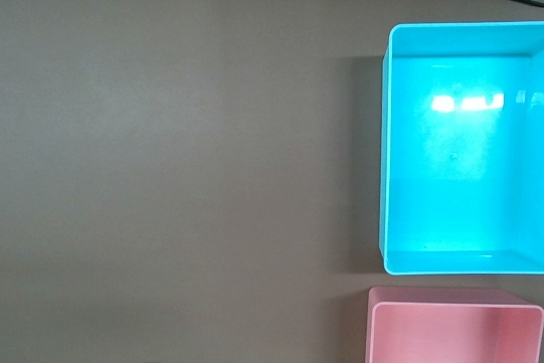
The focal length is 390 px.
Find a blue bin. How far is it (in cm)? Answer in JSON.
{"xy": [472, 142], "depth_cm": 59.7}
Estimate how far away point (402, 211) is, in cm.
61.9
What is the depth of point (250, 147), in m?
0.603
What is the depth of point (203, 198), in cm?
62.0
